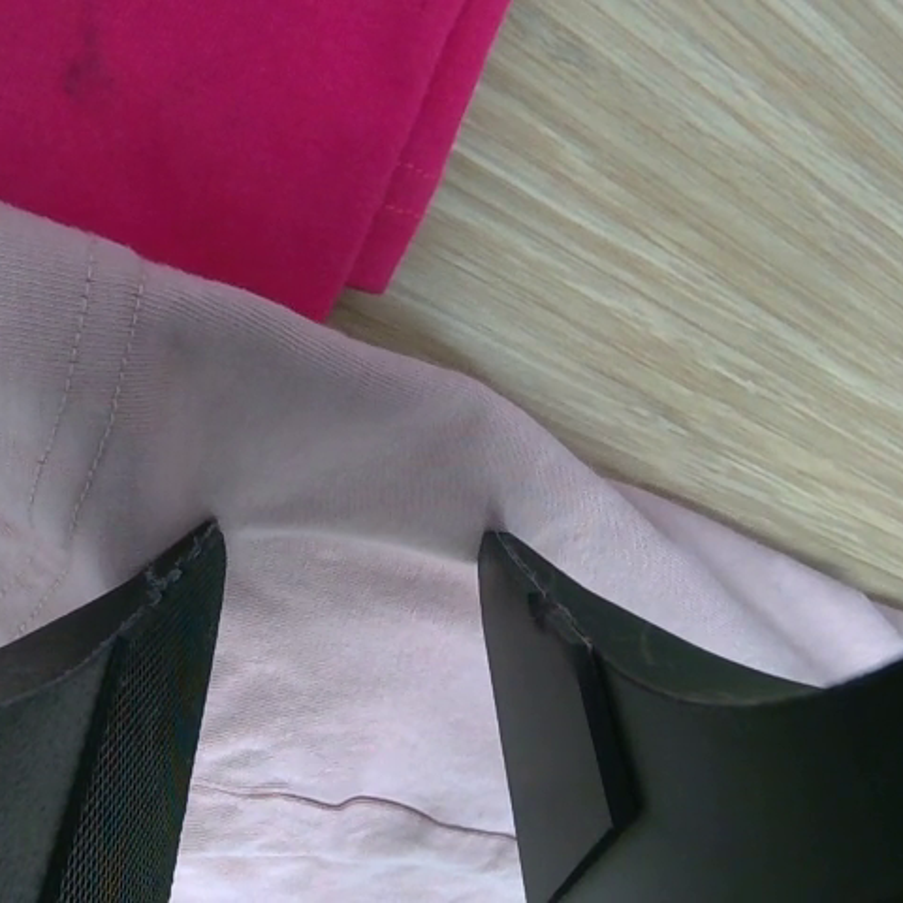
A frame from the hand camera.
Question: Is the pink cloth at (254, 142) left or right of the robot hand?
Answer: left

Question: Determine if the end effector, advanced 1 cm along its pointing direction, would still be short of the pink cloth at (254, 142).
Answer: Yes

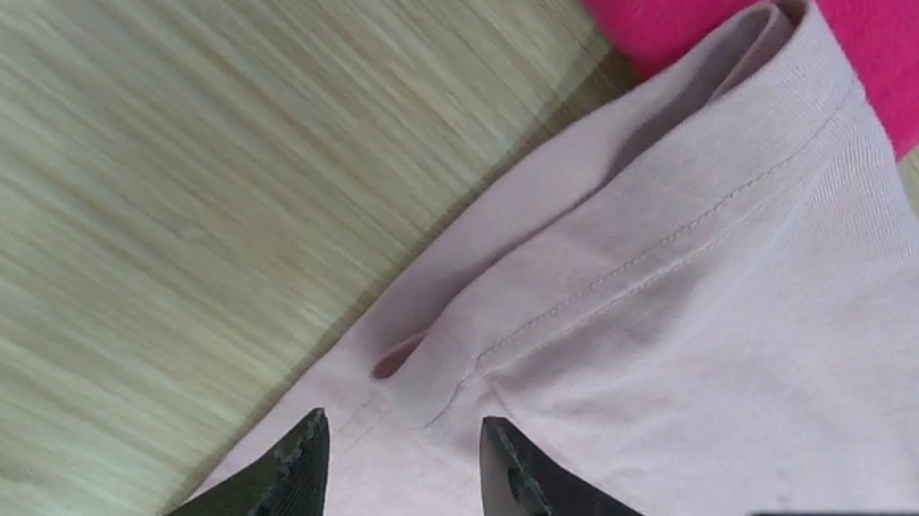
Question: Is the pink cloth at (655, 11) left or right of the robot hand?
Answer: right

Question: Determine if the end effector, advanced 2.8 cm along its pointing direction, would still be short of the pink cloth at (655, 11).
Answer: Yes

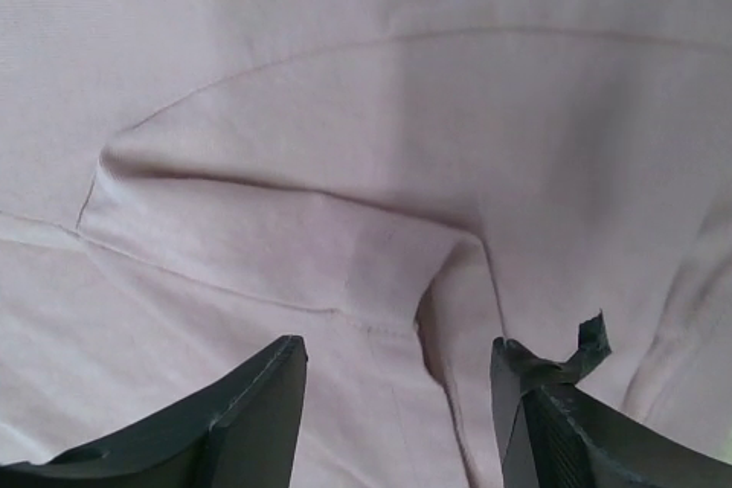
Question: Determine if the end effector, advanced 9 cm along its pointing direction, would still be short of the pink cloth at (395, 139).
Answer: No

